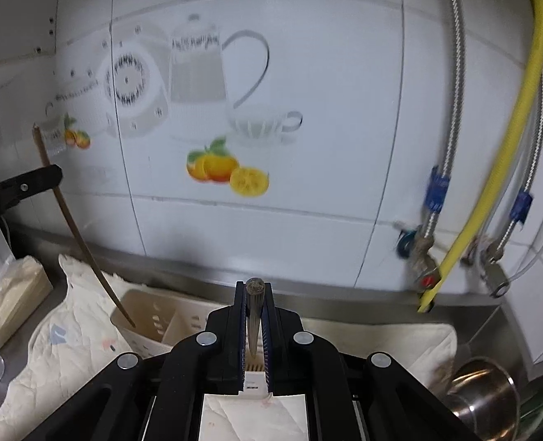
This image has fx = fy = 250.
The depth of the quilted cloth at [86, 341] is 12.6 inches.
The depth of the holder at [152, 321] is 11.3 inches.
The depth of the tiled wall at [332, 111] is 9.2 inches.
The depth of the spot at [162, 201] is 12.6 inches.
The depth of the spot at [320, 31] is 7.6 inches.
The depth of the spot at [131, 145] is 11.1 inches.
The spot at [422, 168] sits 9.7 inches from the camera.
